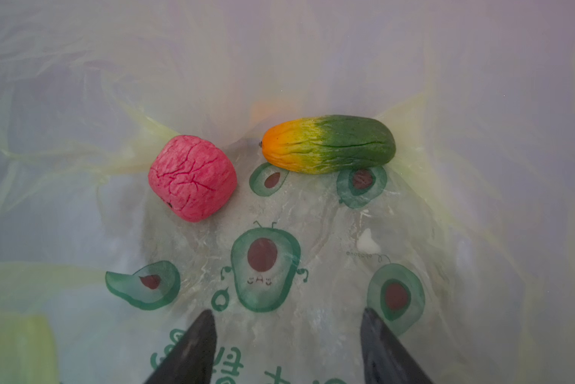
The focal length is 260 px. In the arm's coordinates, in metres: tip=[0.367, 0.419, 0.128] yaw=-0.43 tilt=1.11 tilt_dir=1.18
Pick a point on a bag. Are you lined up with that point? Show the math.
Bag: at (274, 271)
Where the gripper would land if it went straight down: (296, 350)
Error right in the picture: about -0.016 m
Error up in the picture: about 0.052 m
Picture right, in the arm's axes = (cos(yaw), sin(yaw)) = (cos(-0.43), sin(-0.43)) = (0.909, -0.417)
Picture up, in the arm's axes = (-sin(yaw), cos(yaw)) = (0.417, 0.909)
Move = error right * picture right + error up * picture up = -0.016 * (0.909, -0.417) + 0.052 * (0.417, 0.909) = (0.007, 0.054) m
Goal = tip + move = (0.367, 0.419) + (0.007, 0.054) = (0.374, 0.473) m
Distance to move = sqrt(0.007^2 + 0.054^2) = 0.054 m
Lined up (within 0.02 m)? 0.054 >= 0.02, so no
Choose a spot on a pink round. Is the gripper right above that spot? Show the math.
Pink round: at (191, 178)
Where the gripper would land if it went straight down: (296, 350)
Error right in the picture: about -0.078 m
Error up in the picture: about 0.106 m
Picture right, in the arm's axes = (cos(yaw), sin(yaw)) = (cos(-0.43), sin(-0.43)) = (0.909, -0.417)
Picture up, in the arm's axes = (-sin(yaw), cos(yaw)) = (0.417, 0.909)
Move = error right * picture right + error up * picture up = -0.078 * (0.909, -0.417) + 0.106 * (0.417, 0.909) = (-0.027, 0.129) m
Goal = tip + move = (0.367, 0.419) + (-0.027, 0.129) = (0.340, 0.548) m
Distance to move = sqrt((-0.027)^2 + 0.129^2) = 0.132 m
Lined up (within 0.02 m)? 0.132 >= 0.02, so no
